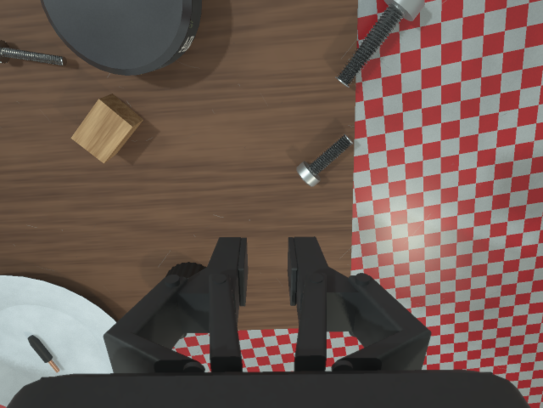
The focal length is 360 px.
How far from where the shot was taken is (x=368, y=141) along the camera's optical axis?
25.9 cm

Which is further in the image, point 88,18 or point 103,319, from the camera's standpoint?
point 103,319

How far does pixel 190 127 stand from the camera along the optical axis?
0.847ft

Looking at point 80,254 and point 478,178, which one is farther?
point 80,254

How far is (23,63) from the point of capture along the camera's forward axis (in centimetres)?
24.2

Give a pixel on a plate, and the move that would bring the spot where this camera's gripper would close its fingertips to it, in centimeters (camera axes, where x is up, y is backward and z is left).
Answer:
(55, 329), offset (-10.1, -20.1, 20.9)

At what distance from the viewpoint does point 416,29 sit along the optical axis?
22.6cm

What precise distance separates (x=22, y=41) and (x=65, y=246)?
6.39 inches

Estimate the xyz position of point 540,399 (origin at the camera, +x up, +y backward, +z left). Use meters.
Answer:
(-0.207, -0.377, -0.285)

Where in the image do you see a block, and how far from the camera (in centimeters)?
[107,127], 23.9 centimeters

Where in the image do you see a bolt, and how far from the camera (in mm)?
[322, 161], 254 mm

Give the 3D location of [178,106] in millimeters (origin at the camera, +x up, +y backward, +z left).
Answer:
(69, -252, 66)

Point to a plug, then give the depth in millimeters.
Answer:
(42, 352), 352 millimeters

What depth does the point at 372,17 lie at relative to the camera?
224 mm

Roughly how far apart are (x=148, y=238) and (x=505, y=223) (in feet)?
0.960

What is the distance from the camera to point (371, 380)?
0.075 meters

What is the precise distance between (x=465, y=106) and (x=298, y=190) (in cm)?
13.1

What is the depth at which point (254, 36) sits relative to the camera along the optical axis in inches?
9.07

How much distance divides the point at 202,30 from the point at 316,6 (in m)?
0.074

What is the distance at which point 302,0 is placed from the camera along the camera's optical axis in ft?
0.724
